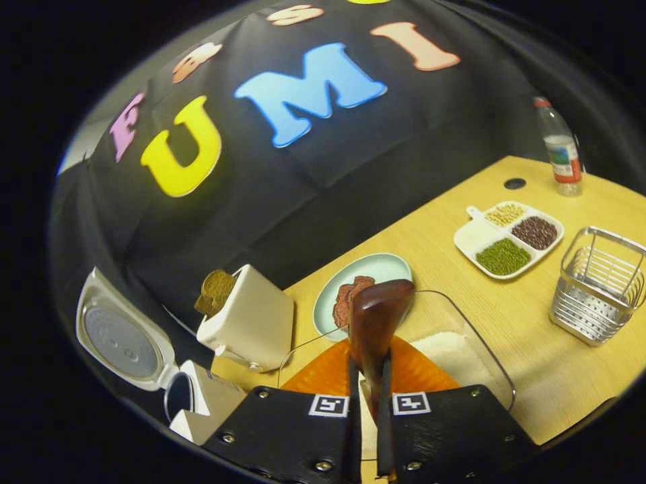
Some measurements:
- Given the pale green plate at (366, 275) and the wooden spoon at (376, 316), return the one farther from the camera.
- the pale green plate
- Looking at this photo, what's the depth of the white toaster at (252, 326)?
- 34.3 cm
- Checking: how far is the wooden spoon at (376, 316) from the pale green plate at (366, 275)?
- 35.6 cm
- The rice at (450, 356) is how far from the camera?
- 19.2 cm
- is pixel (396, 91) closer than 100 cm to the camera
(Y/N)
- Y
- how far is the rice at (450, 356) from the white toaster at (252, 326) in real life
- 31.5 cm
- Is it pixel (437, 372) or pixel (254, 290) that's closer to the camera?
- pixel (437, 372)
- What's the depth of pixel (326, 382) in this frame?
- 7.8 cm
